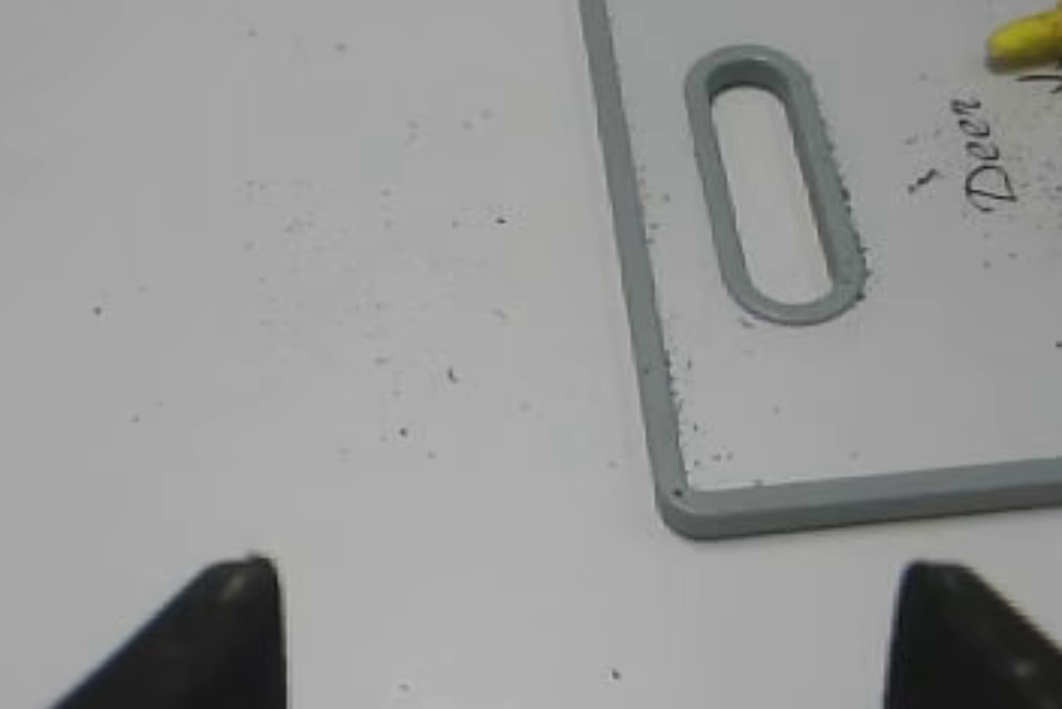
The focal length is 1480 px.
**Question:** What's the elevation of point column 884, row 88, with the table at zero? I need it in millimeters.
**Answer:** 0 millimetres

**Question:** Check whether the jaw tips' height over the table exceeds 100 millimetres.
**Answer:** yes

